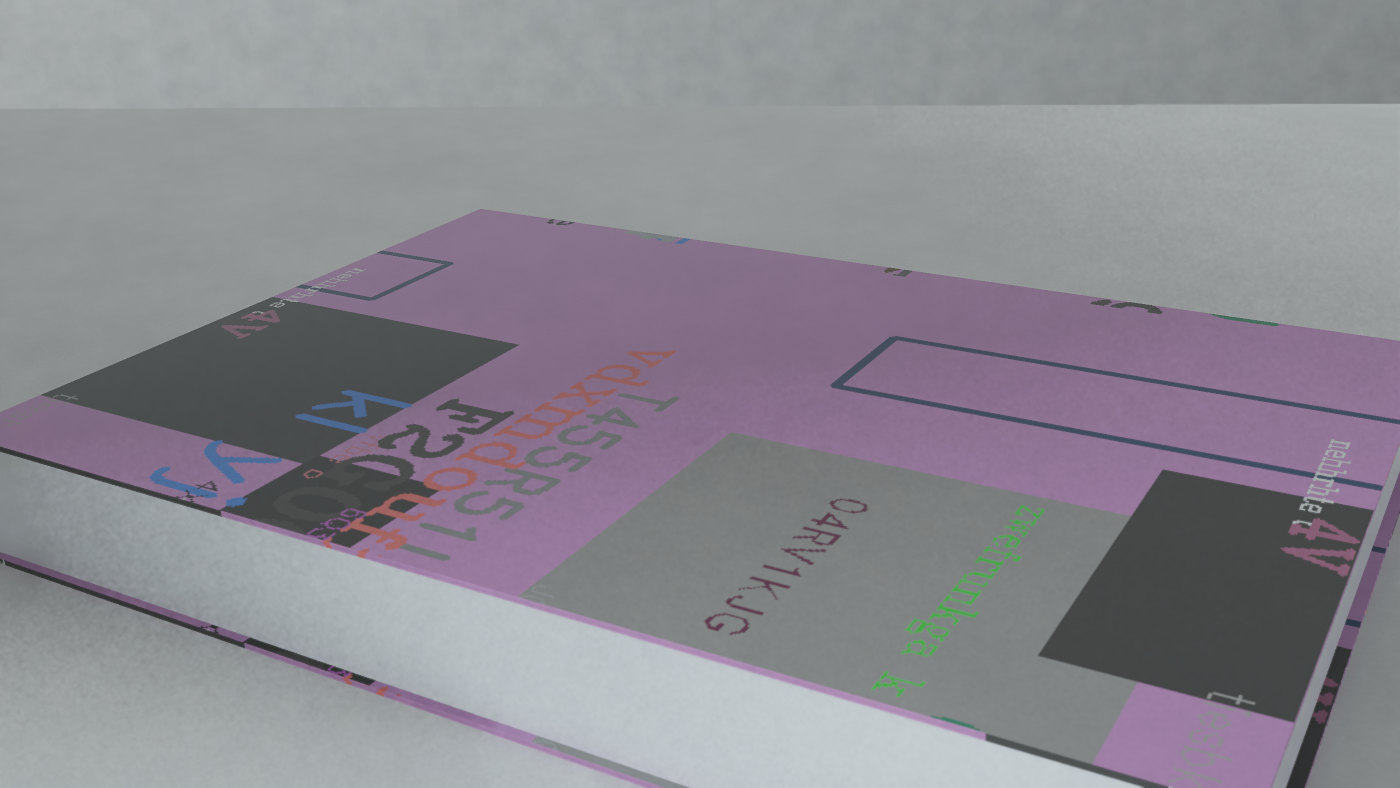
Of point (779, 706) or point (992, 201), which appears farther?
point (992, 201)

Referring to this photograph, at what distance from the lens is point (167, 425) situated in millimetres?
242

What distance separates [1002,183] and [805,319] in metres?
0.181

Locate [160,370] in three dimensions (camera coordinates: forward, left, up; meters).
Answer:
(0.264, 0.093, 0.004)

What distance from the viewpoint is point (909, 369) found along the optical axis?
0.253 meters

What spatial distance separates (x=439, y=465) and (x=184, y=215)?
0.245m

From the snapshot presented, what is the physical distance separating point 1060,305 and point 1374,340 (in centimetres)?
5.3

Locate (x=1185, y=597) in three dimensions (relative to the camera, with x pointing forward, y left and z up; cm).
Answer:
(18.4, -5.9, -2.5)

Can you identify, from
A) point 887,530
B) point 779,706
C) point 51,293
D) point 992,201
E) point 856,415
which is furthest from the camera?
point 992,201

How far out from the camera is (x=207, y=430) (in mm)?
240

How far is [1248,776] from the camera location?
0.153 metres

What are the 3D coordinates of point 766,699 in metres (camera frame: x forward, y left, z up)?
(0.177, -0.008, -0.035)

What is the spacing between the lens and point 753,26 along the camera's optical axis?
3289 mm

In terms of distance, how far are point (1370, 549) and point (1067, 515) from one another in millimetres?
62

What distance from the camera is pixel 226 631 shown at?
0.741ft

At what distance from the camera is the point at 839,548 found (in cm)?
19.8

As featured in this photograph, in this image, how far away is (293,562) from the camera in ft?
0.697

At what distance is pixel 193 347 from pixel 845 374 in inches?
4.61

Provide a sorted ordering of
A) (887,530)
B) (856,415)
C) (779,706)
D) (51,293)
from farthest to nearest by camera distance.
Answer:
(51,293), (856,415), (887,530), (779,706)

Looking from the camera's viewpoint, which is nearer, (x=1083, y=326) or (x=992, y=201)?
(x=1083, y=326)

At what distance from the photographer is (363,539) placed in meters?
0.205

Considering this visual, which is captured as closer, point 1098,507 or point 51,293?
point 1098,507

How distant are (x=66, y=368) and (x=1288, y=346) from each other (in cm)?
24.6
